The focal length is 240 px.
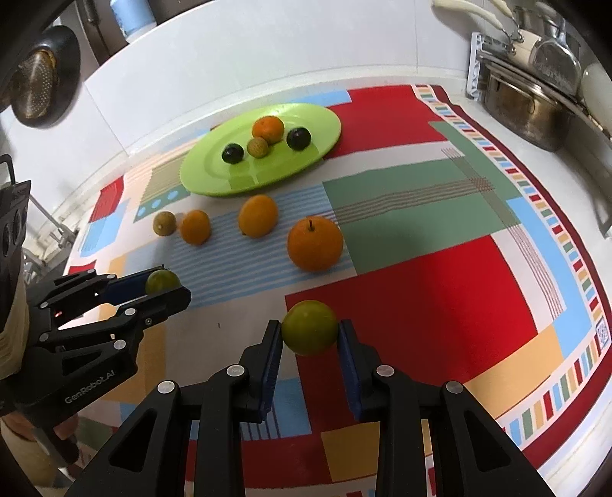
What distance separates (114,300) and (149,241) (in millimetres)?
135

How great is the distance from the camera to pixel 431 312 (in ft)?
0.478

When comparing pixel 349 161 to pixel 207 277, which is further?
pixel 349 161

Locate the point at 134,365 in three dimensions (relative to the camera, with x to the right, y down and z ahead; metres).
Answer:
(-0.082, 0.048, 0.080)

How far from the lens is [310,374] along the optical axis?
140mm

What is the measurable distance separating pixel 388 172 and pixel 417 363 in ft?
0.600

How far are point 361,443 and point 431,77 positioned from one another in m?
0.543

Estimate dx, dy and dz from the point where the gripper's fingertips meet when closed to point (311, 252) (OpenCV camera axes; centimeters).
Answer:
(0.0, -4.3, 2.6)

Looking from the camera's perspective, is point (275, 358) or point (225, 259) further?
point (225, 259)

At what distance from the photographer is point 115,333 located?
0.085m

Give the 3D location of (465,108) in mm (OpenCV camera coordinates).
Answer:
(289, -288, 294)

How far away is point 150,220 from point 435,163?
35.9 centimetres

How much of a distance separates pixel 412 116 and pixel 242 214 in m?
0.295

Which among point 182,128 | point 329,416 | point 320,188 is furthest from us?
point 182,128

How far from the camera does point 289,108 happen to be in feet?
1.010

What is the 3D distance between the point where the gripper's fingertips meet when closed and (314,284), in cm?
4.8

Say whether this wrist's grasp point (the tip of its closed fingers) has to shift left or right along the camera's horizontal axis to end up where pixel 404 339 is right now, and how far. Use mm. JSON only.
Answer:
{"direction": "right", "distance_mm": 61}

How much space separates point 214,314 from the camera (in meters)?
0.173

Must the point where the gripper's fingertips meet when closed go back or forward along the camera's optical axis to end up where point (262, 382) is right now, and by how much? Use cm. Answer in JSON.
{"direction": "back", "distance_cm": 5.4}

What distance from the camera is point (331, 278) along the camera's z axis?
6.81 inches

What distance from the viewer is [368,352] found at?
3.62 inches

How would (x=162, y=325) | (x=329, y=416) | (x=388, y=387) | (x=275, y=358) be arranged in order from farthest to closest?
(x=162, y=325), (x=329, y=416), (x=275, y=358), (x=388, y=387)

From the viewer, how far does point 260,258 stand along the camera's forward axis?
193mm

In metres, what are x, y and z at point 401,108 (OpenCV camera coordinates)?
(0.147, -0.247, 0.296)

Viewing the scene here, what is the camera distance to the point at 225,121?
33.3 centimetres

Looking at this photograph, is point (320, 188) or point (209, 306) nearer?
point (209, 306)

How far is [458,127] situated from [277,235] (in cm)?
31.5
